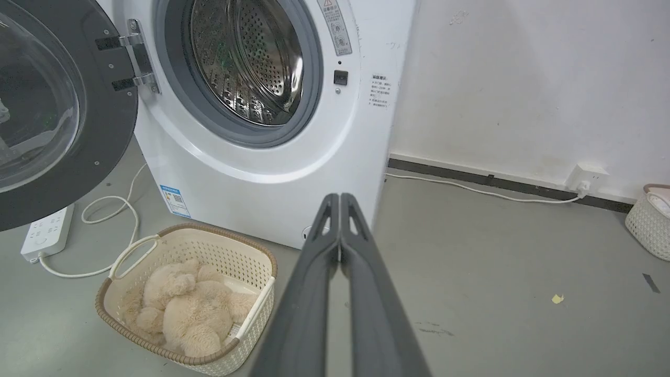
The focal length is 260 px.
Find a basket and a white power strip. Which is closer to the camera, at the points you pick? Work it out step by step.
Basket: at (187, 241), depth ≈ 59.8 cm
White power strip: at (56, 225), depth ≈ 72.6 cm
Depths: 59.8 < 72.6
Closer to the camera: basket
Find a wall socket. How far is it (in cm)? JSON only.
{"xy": [587, 172], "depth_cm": 83.1}
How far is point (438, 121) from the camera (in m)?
0.911
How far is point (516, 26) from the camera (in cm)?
69.9
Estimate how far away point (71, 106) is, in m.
0.421
